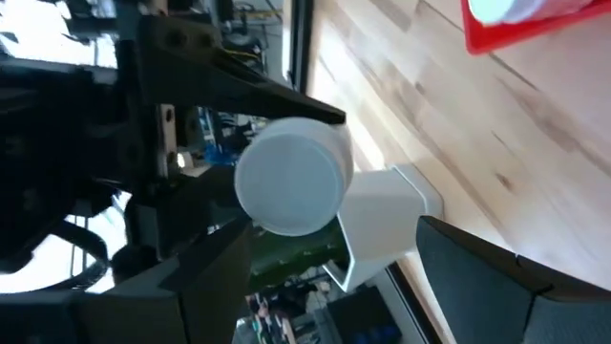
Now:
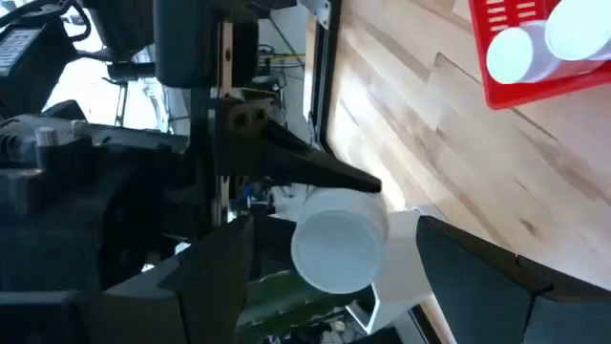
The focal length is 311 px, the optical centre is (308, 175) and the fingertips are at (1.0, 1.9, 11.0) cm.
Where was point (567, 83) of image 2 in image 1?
[552, 21]
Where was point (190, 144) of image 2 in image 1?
[118, 72]
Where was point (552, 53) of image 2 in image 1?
out of view
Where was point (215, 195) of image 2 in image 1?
[157, 137]
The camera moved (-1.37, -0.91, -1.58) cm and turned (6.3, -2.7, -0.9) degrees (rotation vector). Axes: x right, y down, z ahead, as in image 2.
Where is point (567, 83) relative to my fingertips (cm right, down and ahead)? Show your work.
In image 1: (552, 21)
Lens distortion: small
Without the rotation = (552, 21) rotated by (-6.3, 2.7, 0.9) degrees = (566, 60)
Disparity in y = 60 - 83 = -23 px
Pixels from centre = 60 - 175 = -115 px
Depth = (focal length * move down - pixels from centre * move ahead) / disparity = (311 * (-0.91) - (-115) * (-1.58)) / (-23) = (-283.01 - 181.7) / (-23) = -464.71 / (-23) = 20.2 cm
Right of the camera ≈ 17.1 cm
Down from the camera ≈ -6.0 cm
From the fingertips = (right, down, depth) - fingertips = (17.1, -6.0, 20.2) - (1.0, 1.9, 11.0) = (16.1, -7.9, 9.2) cm
Between the fingers? no
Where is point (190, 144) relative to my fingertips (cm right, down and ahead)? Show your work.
In image 1: (118, 72)
Lens distortion: small
Without the rotation = (118, 72) rotated by (-6.3, 2.7, 0.9) degrees = (144, 108)
Disparity in x = 144 - 190 = -46 px
Pixels from centre = 144 - 308 = -164 px
Depth = (focal length * move right - pixels from centre * move ahead) / disparity = (311 * (-1.37) - (-164) * (-1.58)) / (-46) = (-426.07 - 259.12) / (-46) = -685.19 / (-46) = 14.9 cm
Right of the camera = (x - centre x) * depth / focal length = (190 - 308) * 14.9 / 311 = -5.7 cm
Down from the camera = (y - centre y) * depth / focal length = (144 - 175) * 14.9 / 311 = -1.5 cm
From the fingertips = (right, down, depth) - fingertips = (-5.7, -1.5, 14.9) - (1.0, 1.9, 11.0) = (-6.7, -3.4, 3.9) cm
Between the fingers? no
